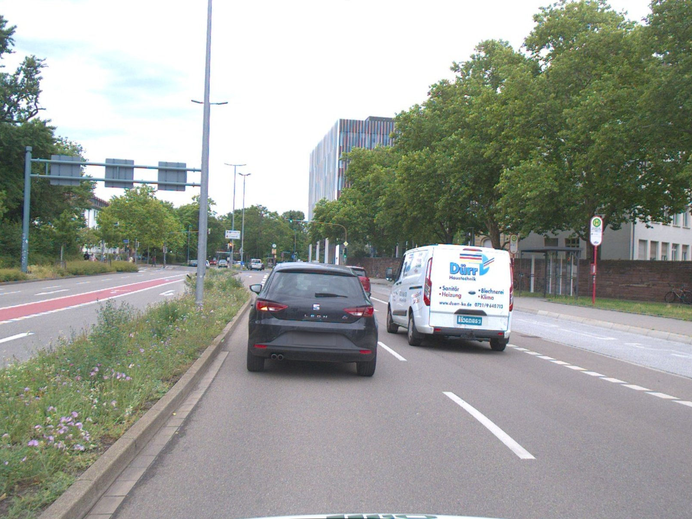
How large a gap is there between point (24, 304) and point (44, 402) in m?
19.9

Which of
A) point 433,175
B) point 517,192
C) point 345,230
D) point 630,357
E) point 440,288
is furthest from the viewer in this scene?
point 345,230

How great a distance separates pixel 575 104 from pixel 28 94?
41.2 meters

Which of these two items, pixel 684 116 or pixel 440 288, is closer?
pixel 440 288

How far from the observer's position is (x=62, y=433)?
15.9 feet

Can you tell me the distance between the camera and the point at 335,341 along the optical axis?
27.7 feet

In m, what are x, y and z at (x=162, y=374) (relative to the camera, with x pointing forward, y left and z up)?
(8.03, 2.11, -1.26)

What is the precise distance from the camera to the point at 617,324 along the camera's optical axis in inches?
810

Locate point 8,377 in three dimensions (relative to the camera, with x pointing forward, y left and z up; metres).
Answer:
(7.46, 3.61, -1.20)

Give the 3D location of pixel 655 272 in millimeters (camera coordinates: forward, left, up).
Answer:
(40365, -17835, -713)

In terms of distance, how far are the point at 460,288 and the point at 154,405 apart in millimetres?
7281

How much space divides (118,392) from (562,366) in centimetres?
803

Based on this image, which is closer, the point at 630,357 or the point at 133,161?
the point at 630,357

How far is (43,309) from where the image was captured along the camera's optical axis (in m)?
21.1

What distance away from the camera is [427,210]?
5615 centimetres

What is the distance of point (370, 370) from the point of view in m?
8.67

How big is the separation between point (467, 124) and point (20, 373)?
4753cm

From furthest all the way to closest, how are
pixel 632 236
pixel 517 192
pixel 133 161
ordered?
pixel 632 236 → pixel 133 161 → pixel 517 192

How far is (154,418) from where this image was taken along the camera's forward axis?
612cm

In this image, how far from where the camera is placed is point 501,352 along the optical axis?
13662 mm

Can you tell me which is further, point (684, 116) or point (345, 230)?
point (345, 230)

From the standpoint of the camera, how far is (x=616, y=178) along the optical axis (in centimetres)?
3898

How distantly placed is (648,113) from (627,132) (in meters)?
1.59
